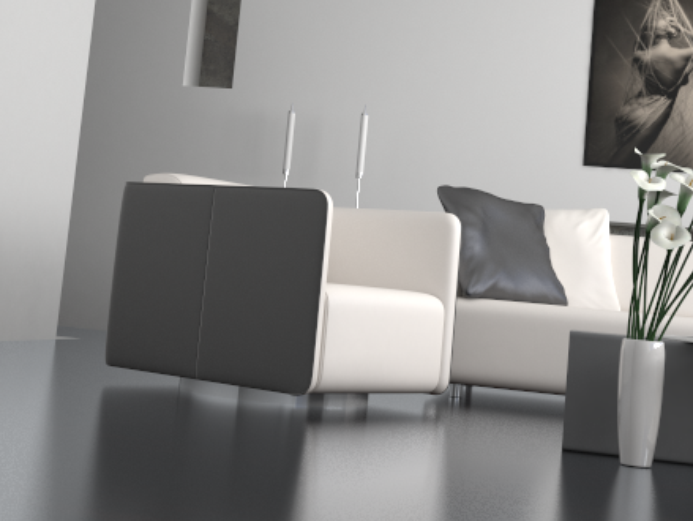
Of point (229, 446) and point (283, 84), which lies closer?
point (229, 446)

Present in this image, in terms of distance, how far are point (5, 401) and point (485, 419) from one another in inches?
63.2

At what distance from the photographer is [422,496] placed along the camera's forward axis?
2664 mm

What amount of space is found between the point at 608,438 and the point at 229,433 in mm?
1029

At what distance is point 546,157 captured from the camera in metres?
7.75

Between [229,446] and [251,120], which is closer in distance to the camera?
[229,446]

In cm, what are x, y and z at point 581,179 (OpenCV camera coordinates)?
(130, -45, 771)

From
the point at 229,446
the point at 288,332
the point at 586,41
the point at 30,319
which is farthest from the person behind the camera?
the point at 586,41

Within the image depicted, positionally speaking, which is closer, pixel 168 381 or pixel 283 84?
pixel 168 381

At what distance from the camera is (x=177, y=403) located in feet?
13.4

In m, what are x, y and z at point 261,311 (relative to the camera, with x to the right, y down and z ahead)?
(-0.26, 0.15, 4.26)

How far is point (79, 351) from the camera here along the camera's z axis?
6.08 m

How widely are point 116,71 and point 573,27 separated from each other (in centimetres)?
275

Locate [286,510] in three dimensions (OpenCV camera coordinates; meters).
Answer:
(-0.10, 0.41, 2.35)

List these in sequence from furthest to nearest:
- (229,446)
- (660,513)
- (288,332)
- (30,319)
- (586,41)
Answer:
(586,41)
(30,319)
(288,332)
(229,446)
(660,513)

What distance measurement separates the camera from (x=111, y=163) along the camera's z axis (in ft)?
27.3

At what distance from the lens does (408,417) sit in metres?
4.33

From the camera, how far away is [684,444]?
372cm

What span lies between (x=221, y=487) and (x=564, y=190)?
5.44 m

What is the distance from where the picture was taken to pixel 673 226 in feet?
11.0

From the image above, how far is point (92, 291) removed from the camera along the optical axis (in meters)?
8.31

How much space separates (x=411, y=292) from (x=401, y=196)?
3.37 m

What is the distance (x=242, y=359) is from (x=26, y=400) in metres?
0.76
